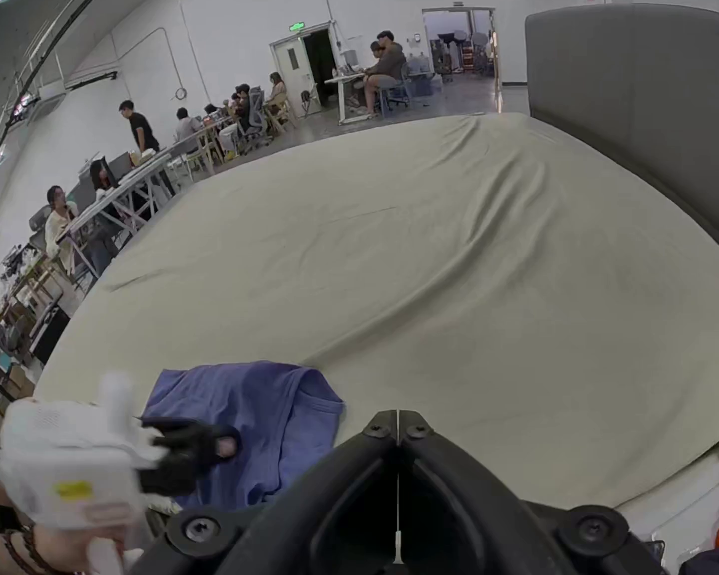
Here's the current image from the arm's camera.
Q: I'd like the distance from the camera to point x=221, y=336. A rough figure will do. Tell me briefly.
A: Point x=221, y=336 sits 0.43 m from the camera.
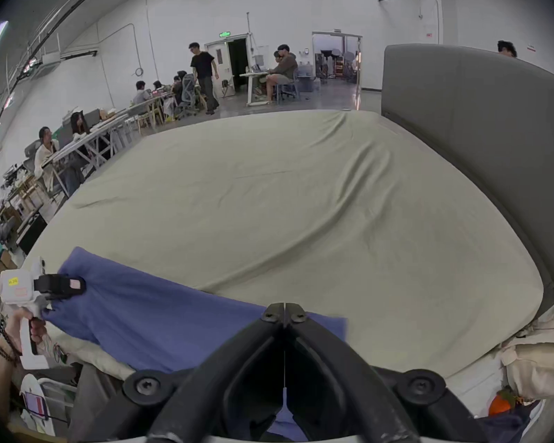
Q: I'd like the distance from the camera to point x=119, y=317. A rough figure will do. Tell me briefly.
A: Point x=119, y=317 sits 0.22 m from the camera.
